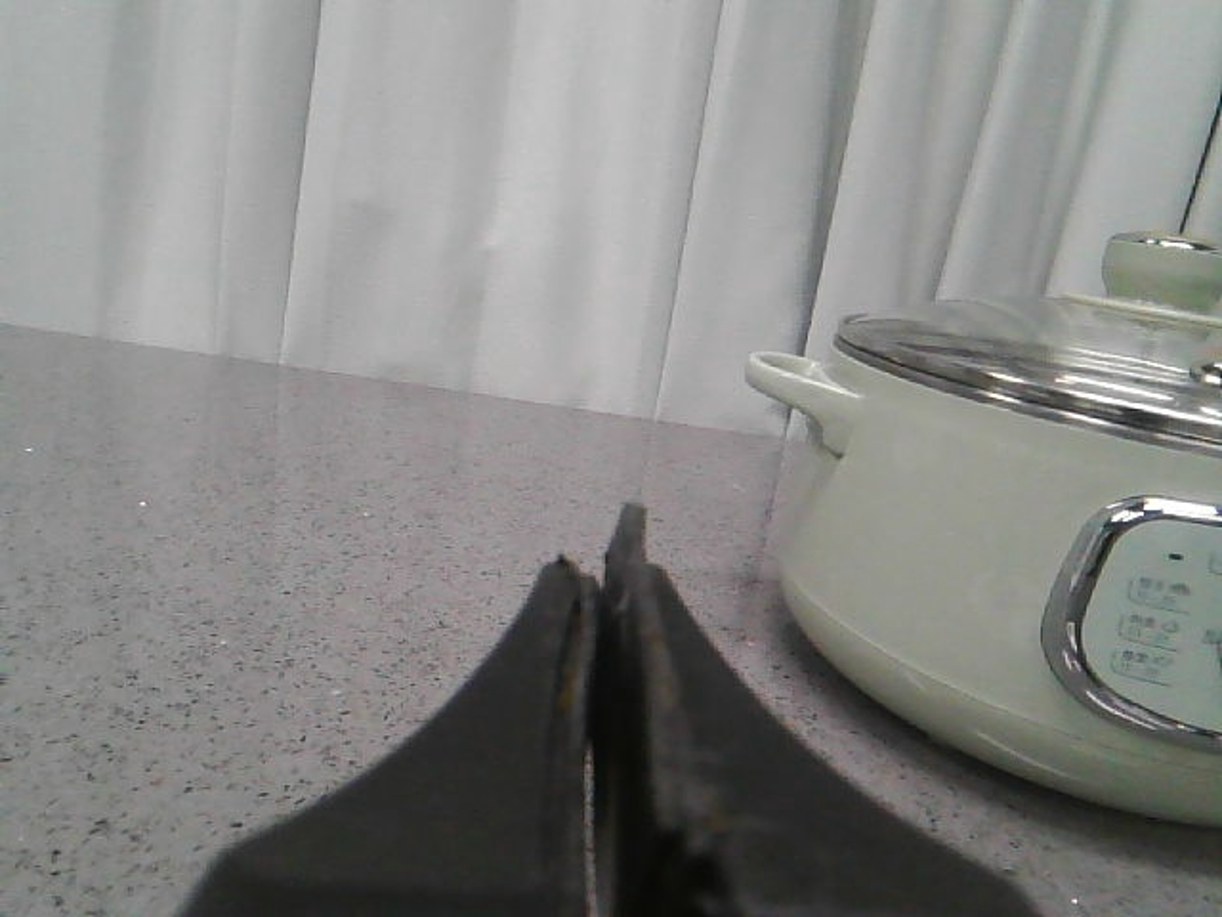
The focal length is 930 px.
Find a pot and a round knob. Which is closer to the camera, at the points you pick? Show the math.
Pot: pixel (1003, 539), depth ≈ 30.2 cm
Round knob: pixel (1165, 268), depth ≈ 35.8 cm
Depths: 30.2 < 35.8
Closer to the camera: pot
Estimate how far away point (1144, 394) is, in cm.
29.1
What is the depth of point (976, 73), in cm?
73.8
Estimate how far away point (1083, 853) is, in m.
0.30
